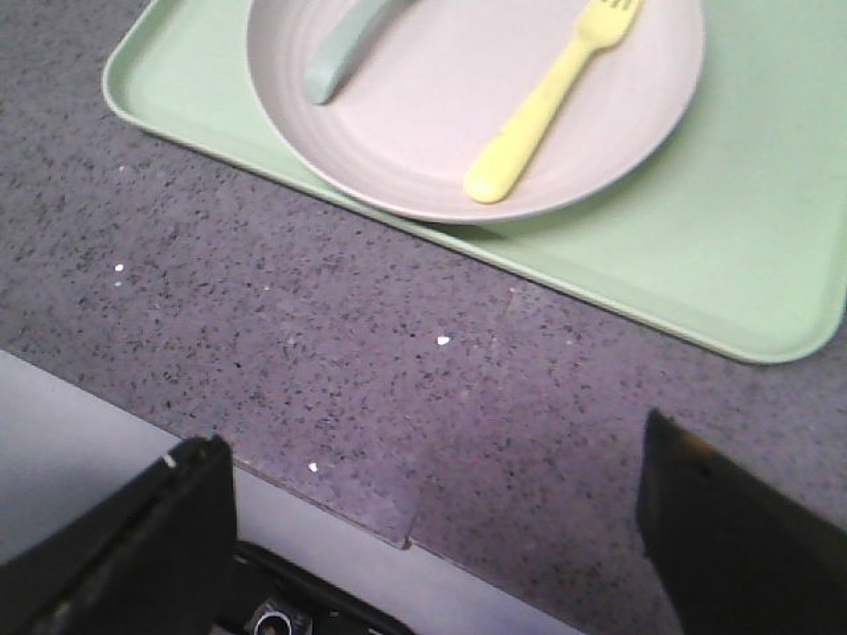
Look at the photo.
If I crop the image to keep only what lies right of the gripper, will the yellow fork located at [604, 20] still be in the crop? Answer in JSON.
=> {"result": "yes"}
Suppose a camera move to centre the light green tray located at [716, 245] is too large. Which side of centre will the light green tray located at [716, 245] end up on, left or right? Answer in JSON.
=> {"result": "left"}
